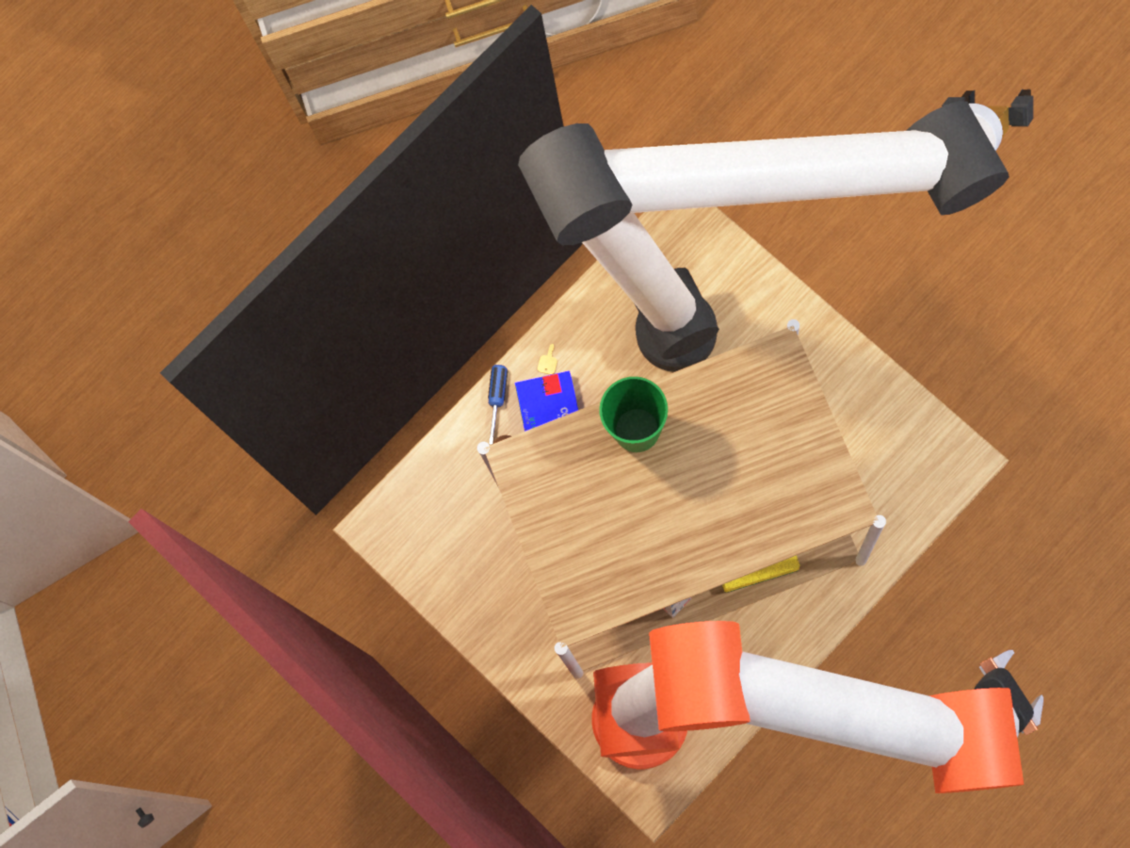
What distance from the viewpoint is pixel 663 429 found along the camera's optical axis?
7.640ft

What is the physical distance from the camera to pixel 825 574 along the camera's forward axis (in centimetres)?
256.2

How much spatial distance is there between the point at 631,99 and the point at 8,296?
126.0 centimetres

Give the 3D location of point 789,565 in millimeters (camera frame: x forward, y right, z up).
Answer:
(2534, 300, -189)

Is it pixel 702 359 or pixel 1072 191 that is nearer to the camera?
pixel 702 359

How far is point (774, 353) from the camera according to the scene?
234.0 cm

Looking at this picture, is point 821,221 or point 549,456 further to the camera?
point 821,221

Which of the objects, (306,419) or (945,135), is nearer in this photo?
(945,135)

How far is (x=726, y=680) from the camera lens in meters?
2.00

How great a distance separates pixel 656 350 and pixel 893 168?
2.113 feet

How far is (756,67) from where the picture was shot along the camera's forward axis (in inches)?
143.74

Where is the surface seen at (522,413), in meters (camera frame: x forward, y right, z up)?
(2.621, -0.059, 0.015)

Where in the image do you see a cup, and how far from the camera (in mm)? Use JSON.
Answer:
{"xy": [634, 413], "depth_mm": 2332}

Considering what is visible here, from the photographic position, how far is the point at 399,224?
2801 millimetres

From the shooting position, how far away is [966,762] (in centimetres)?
207.2

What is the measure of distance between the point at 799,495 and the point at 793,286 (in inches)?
18.15

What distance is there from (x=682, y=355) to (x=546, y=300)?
3.246ft

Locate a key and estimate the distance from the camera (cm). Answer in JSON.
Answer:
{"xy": [547, 362], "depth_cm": 266.0}

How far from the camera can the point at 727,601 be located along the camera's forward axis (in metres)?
2.56
